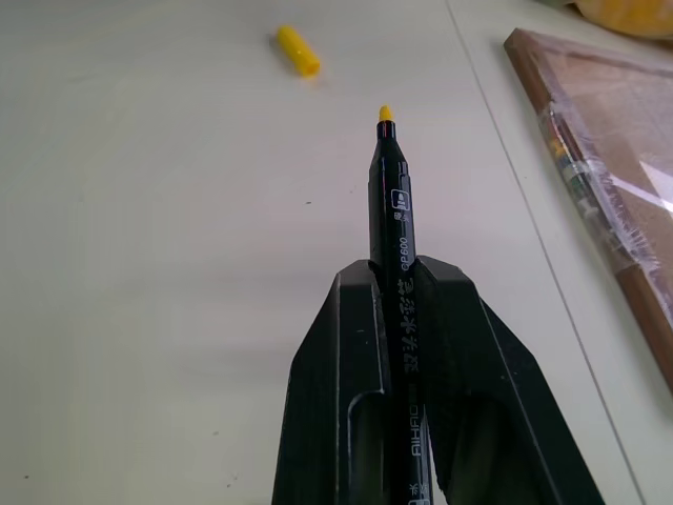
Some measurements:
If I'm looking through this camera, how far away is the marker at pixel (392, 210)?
9.8 cm.

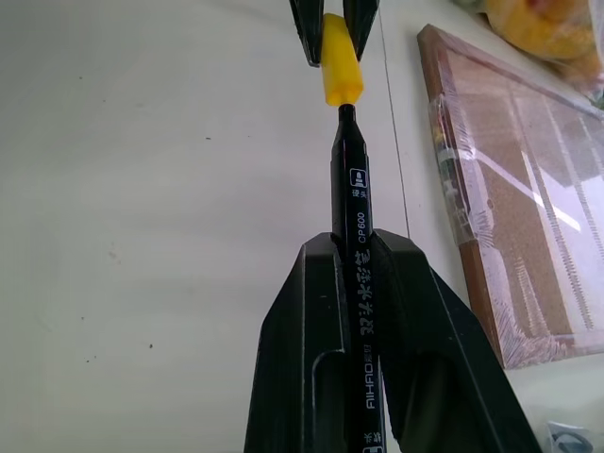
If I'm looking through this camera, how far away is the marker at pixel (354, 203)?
9.7 cm.

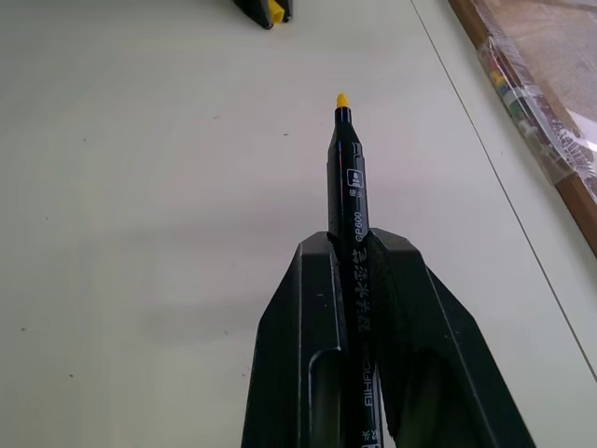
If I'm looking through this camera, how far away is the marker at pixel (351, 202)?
9.7 cm.

